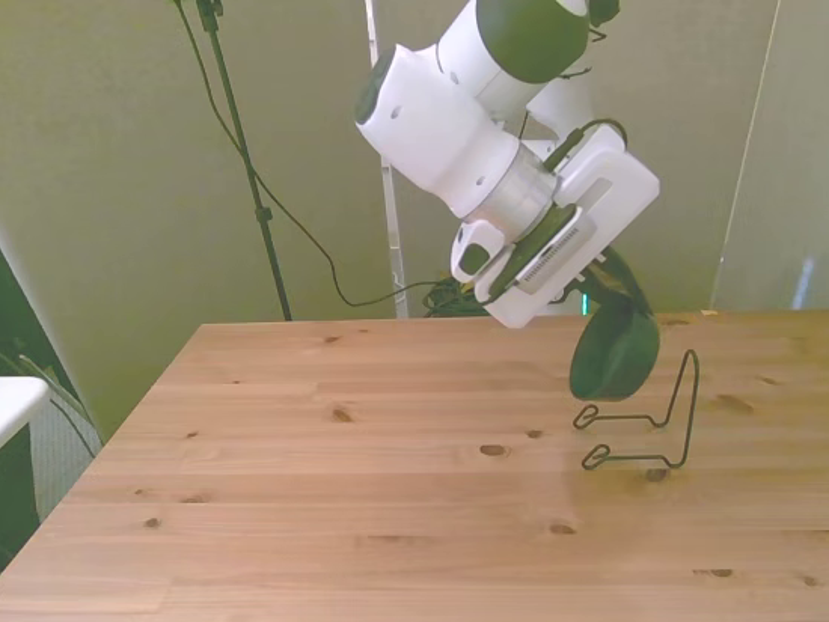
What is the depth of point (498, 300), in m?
0.590
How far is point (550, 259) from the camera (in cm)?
56.4
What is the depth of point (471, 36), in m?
0.488
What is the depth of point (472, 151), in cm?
48.7
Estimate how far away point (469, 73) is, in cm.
50.4
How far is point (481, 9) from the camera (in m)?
0.472
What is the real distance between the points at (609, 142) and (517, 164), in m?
0.084
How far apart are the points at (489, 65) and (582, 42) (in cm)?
7.7
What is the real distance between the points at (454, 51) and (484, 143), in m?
0.088
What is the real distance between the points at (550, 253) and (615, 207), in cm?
7.1
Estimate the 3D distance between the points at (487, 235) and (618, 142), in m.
0.138
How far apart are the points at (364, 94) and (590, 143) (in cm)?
19.5
